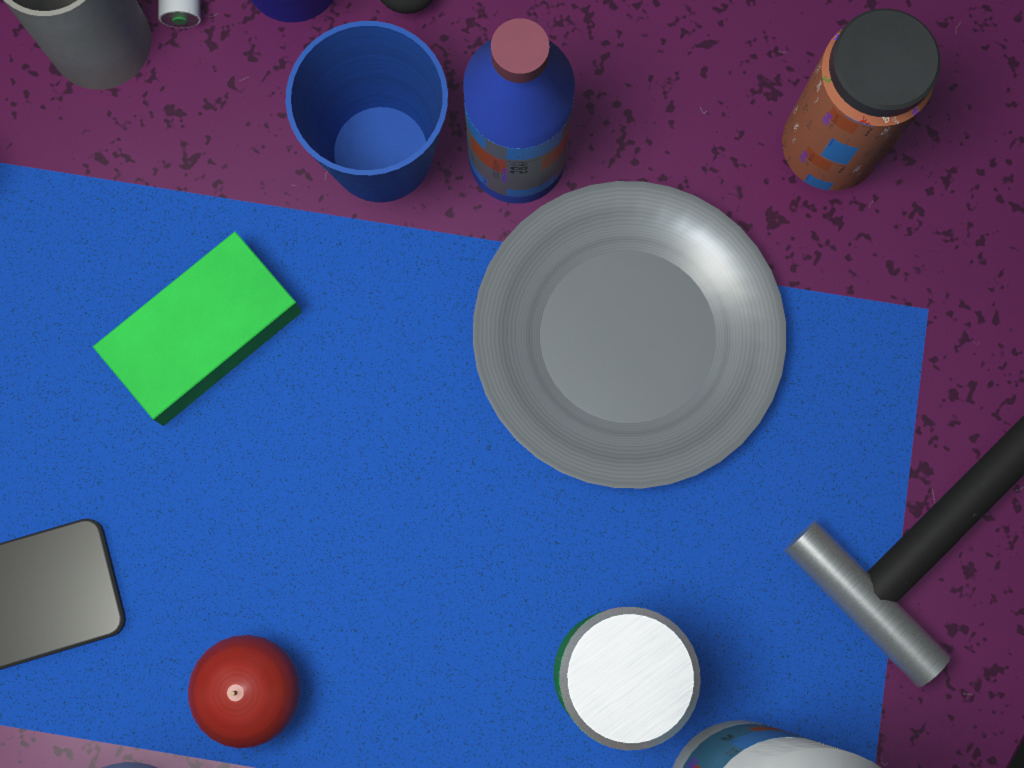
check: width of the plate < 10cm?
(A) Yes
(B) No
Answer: (B) No
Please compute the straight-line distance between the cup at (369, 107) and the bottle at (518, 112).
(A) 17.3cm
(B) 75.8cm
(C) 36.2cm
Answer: (A) 17.3cm
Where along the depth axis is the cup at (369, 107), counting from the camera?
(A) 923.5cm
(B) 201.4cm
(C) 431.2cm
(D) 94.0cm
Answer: (D) 94.0cm
